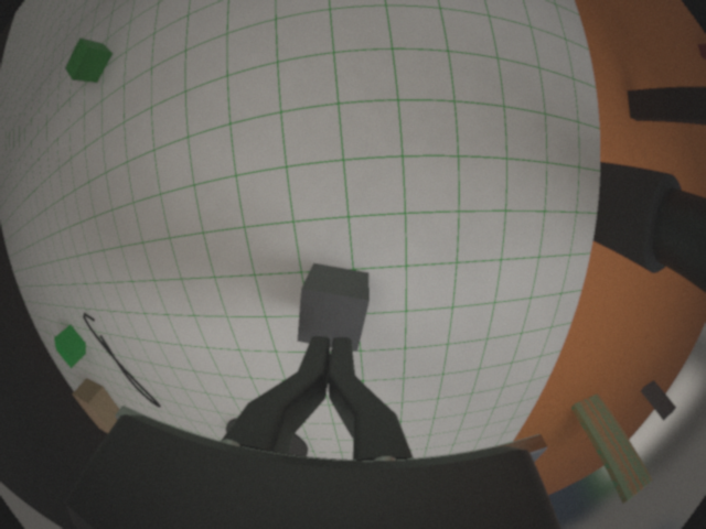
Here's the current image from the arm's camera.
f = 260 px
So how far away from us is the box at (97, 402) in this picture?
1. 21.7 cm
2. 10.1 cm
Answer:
1.
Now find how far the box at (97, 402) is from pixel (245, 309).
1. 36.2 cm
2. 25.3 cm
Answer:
1.
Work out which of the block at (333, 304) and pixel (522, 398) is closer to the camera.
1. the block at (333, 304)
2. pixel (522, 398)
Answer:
1.
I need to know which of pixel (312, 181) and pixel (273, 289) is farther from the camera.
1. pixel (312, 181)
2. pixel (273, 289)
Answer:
2.
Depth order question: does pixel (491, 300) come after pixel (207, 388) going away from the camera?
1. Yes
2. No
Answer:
2.
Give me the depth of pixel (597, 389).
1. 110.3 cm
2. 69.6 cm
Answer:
1.
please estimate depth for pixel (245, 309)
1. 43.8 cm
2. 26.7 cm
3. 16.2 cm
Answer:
3.
